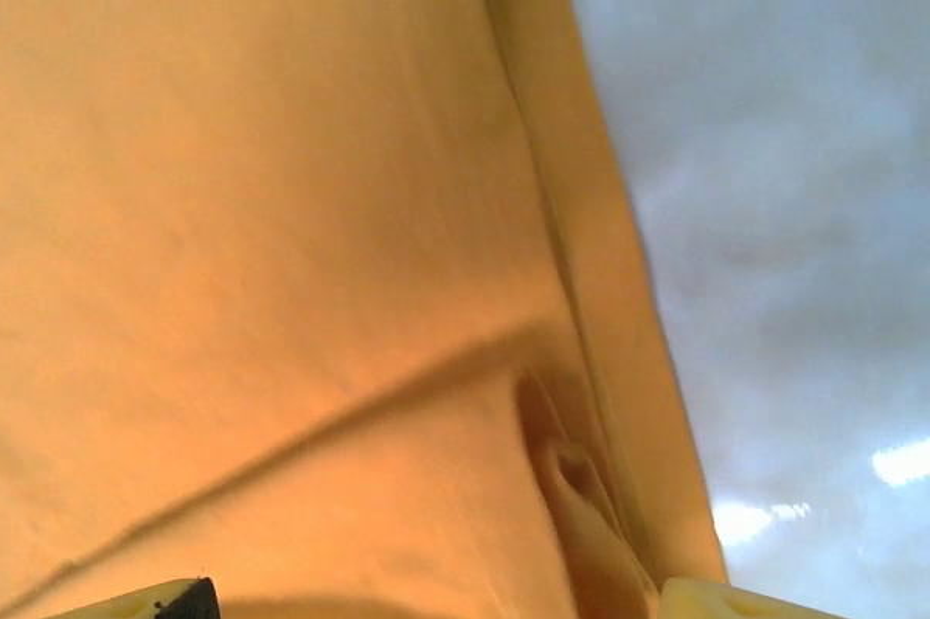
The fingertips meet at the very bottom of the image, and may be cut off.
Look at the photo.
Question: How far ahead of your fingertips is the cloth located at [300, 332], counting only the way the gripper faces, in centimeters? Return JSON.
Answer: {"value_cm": 9}

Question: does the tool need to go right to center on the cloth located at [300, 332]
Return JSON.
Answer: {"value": false}

